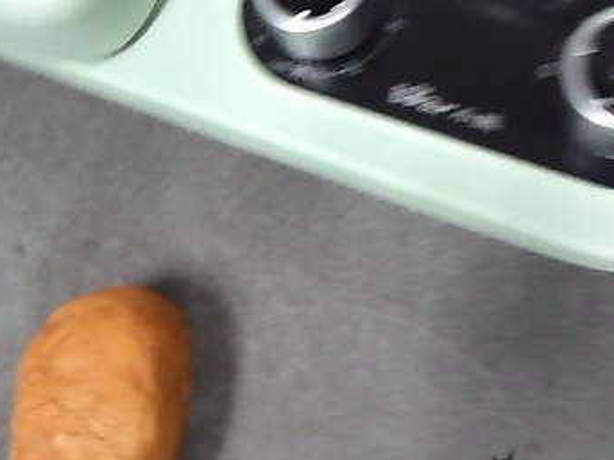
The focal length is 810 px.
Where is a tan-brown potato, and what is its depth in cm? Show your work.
Position in the image: (101, 425)
Opposite edges: (12, 411), (182, 437)
Apparent size = √((182 − 12)² + (437 − 411)²) = 172 px
Physical size ≈ 5.5 cm
Depth = focal length × physical size ÷ apparent size = 810 × 5.5 ÷ 172 = 25.9 cm
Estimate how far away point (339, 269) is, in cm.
28.1
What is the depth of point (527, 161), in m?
0.213
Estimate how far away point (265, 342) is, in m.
0.285
